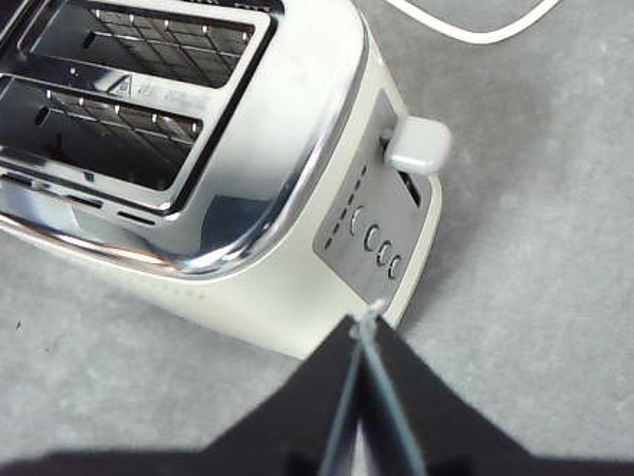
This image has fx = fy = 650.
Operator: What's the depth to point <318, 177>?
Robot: 26.6 centimeters
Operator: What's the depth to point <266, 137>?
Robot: 27.0 centimeters
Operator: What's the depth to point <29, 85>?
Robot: 35.7 centimeters
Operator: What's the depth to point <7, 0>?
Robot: 37.5 centimeters
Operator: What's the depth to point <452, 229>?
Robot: 42.1 centimeters
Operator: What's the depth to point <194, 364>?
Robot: 45.5 centimeters
